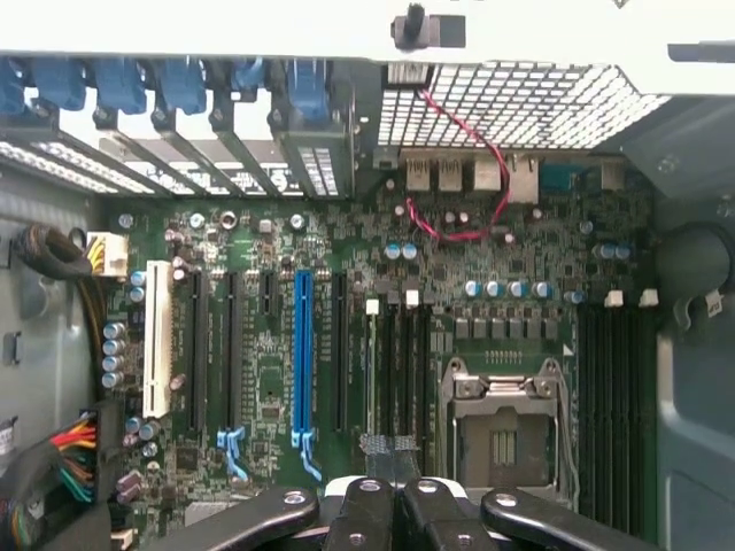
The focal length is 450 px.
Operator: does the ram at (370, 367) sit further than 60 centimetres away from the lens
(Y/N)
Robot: N.
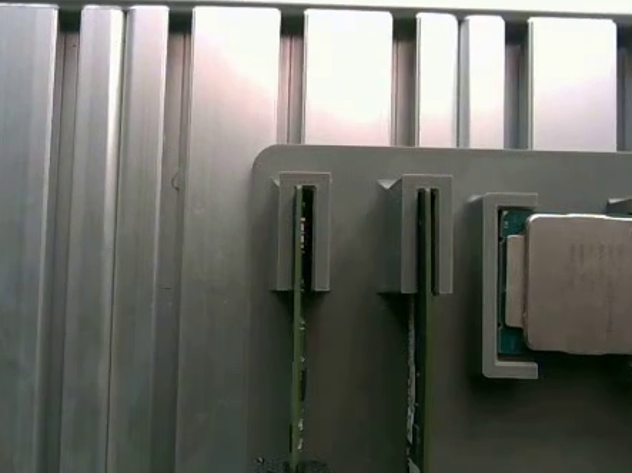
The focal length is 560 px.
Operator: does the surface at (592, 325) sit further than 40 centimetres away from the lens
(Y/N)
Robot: N.
